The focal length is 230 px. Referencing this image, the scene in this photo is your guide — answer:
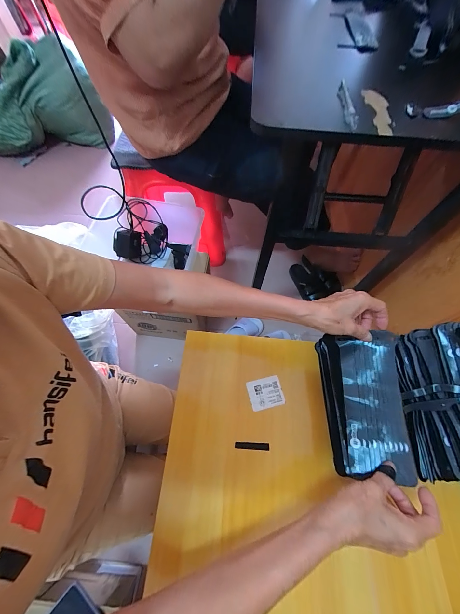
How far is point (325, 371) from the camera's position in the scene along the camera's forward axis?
394 mm

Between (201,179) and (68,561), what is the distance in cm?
84.6

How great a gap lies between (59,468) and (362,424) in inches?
14.74

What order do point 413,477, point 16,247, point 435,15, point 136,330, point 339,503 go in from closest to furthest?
point 16,247
point 339,503
point 413,477
point 435,15
point 136,330

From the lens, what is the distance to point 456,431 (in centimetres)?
32.0

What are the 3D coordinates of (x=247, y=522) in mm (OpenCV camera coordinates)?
(25, 306, 332)

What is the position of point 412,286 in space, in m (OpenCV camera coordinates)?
(0.534, -0.060, 0.686)

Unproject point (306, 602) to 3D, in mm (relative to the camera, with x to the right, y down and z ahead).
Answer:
(101, 392, 310)

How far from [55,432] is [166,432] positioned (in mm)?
258

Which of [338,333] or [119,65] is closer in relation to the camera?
[338,333]

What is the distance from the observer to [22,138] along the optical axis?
4.574 ft

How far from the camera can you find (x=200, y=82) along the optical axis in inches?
21.17

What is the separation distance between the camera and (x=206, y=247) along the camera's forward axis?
1.02 meters

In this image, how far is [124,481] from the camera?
0.42 metres

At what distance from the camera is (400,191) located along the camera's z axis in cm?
49.0

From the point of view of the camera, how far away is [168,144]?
1.903 ft

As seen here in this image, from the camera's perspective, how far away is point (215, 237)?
103.4cm

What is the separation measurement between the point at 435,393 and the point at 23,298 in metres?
0.52

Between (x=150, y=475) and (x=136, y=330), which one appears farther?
(x=136, y=330)

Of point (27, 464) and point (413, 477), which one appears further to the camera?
point (413, 477)

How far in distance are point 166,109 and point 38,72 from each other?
1489mm

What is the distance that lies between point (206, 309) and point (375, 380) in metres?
0.27

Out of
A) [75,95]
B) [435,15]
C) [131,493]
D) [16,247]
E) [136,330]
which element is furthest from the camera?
[75,95]
